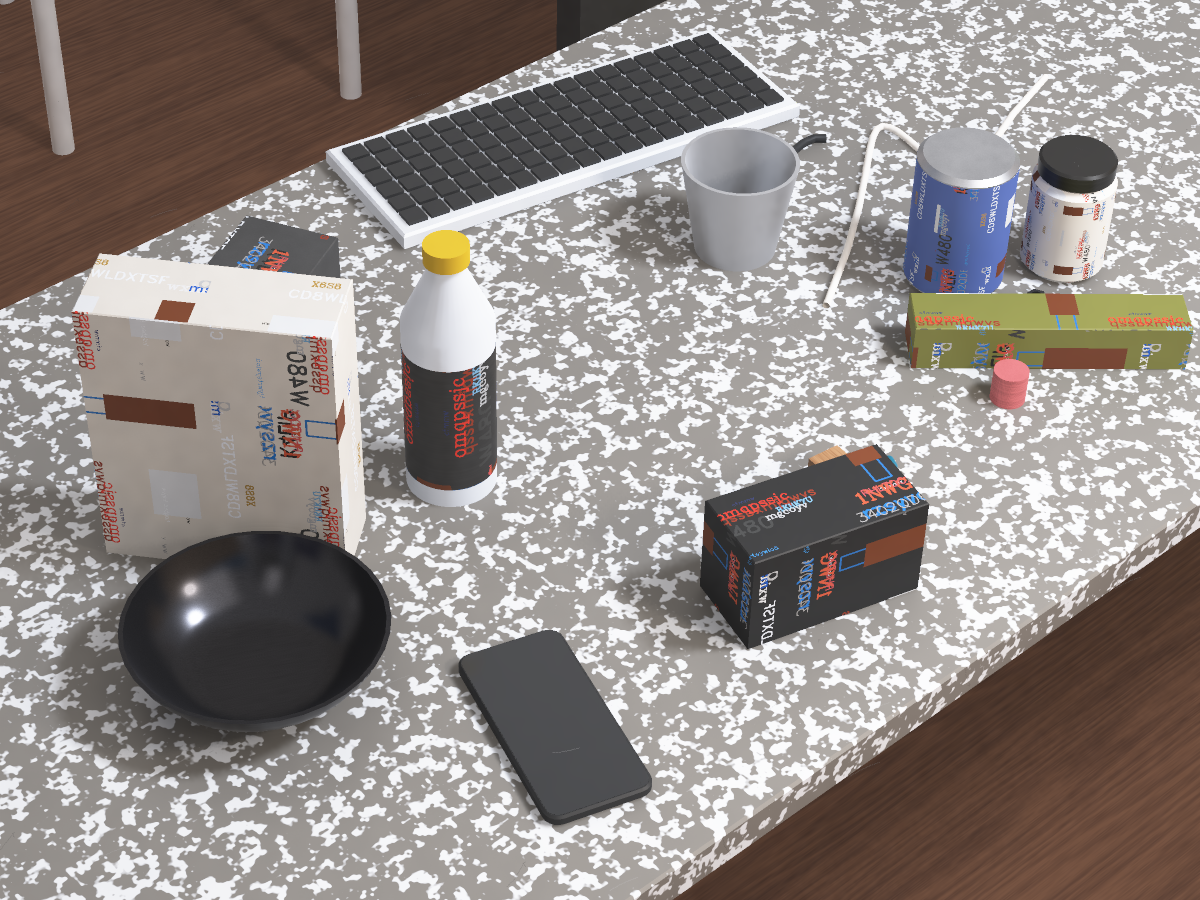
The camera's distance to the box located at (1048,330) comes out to 182 cm.
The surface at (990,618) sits 166 cm from the camera.
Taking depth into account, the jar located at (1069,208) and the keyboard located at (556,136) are 41 cm apart.
